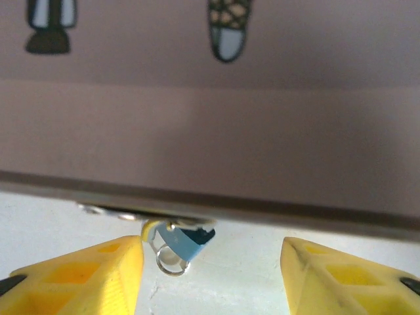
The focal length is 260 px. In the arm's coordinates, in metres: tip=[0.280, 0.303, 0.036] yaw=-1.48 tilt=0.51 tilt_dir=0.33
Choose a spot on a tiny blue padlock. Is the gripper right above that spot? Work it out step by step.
Tiny blue padlock: at (188, 239)
Where the gripper would land: (218, 234)
Offset right in the picture ≈ -0.006 m
Offset up in the picture ≈ 0.007 m
Picture right, in the arm's axes = (cos(yaw), sin(yaw)) = (cos(-1.48), sin(-1.48)) = (0.091, -0.996)
Picture up, in the arm's axes = (-sin(yaw), cos(yaw)) = (0.996, 0.091)
Move = offset right * picture right + offset up * picture up = -0.006 * (0.091, -0.996) + 0.007 * (0.996, 0.091) = (0.006, 0.007) m
Target = tip + move = (0.280, 0.303) + (0.006, 0.007) = (0.286, 0.310) m
Distance to move = sqrt(0.006^2 + 0.007^2) = 0.009 m
Lined up (within 0.02 m)? 0.009 < 0.02, so yes
